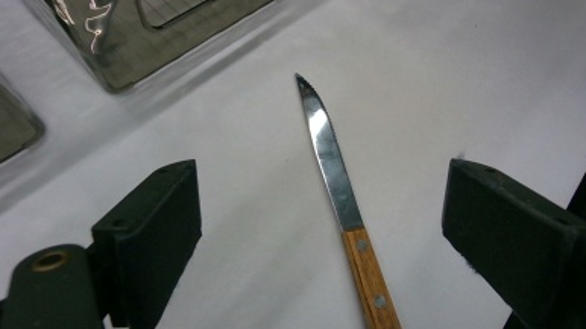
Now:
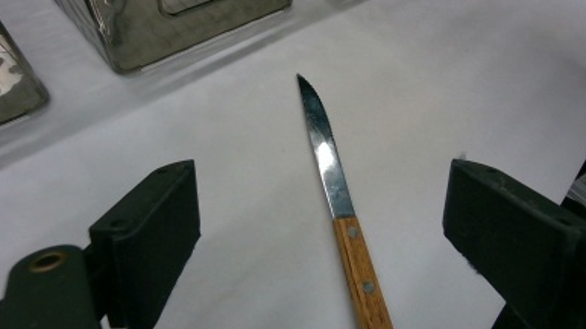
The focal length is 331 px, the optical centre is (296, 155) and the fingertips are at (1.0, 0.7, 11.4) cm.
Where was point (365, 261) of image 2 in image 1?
[375, 274]
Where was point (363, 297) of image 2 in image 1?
[375, 311]
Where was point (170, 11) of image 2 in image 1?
[155, 24]
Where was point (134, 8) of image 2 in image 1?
[117, 28]
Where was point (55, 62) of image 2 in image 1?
[45, 87]
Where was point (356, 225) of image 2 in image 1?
[364, 236]
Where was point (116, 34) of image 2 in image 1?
[102, 57]
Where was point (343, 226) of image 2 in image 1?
[352, 239]
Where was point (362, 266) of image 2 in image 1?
[372, 279]
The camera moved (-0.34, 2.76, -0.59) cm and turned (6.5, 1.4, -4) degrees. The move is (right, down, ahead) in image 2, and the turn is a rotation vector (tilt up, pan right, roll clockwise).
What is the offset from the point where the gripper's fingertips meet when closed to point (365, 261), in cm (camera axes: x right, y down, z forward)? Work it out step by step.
Same point in image 1: (375, 274)
Lens distortion: small
Without the rotation = (375, 274) rotated by (-6.5, -1.4, 4) degrees = (360, 323)
Disparity in y = 323 − 261 = 62 px
Pixels from centre = 323 − 155 = 168 px
Depth = (focal length × move down − pixels from centre × move ahead) ÷ disparity = (331 × 2.76 − 168 × (-0.59)) ÷ 62 = (913.56 − (-99.12)) ÷ 62 = 1012.68 ÷ 62 = 16.3 cm
Right of the camera = (x − centre x) × depth ÷ focal length = (365 − 296) × 16.3 ÷ 331 = 3.4 cm
Down from the camera = (y − centre y) × depth ÷ focal length = (261 − 155) × 16.3 ÷ 331 = 5.2 cm
Offset = (right, down, depth) − fingertips = (3.4, 5.2, 16.3) − (1.0, 0.7, 11.4) = (2.4, 4.5, 4.9) cm
Would closing now pinch that exact spot? no
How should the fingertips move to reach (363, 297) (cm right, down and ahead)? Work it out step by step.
Same point in image 1: (375, 311)
Lens distortion: small
Without the rotation = (375, 311) rotated by (-6.5, -1.4, 4) degrees = (358, 364)
Disparity in y = 364 − 297 = 67 px
Pixels from centre = 364 − 155 = 209 px
Depth = (focal length × move down − pixels from centre × move ahead) ÷ disparity = (331 × 2.76 − 209 × (-0.59)) ÷ 67 = (913.56 − (-123.31)) ÷ 67 = 1036.87 ÷ 67 = 15.5 cm
Right of the camera = (x − centre x) × depth ÷ focal length = (363 − 296) × 15.5 ÷ 331 = 3.1 cm
Down from the camera = (y − centre y) × depth ÷ focal length = (297 − 155) × 15.5 ÷ 331 = 6.6 cm
Offset = (right, down, depth) − fingertips = (3.1, 6.6, 15.5) − (1.0, 0.7, 11.4) = (2.1, 5.9, 4.1) cm
Would closing now pinch that exact spot? no
